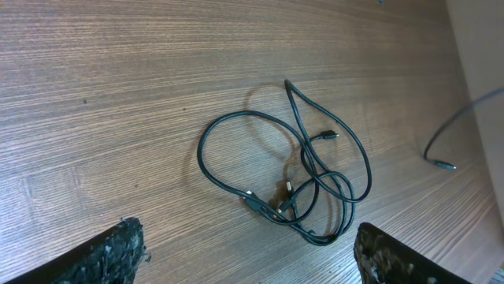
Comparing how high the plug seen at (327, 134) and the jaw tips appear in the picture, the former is higher.
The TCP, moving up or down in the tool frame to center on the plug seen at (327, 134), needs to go 0.095 m down.
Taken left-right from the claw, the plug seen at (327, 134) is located 0.119 m to the right.
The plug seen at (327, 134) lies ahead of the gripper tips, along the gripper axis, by 0.299 m.
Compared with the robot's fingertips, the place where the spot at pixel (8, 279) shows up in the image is lower.
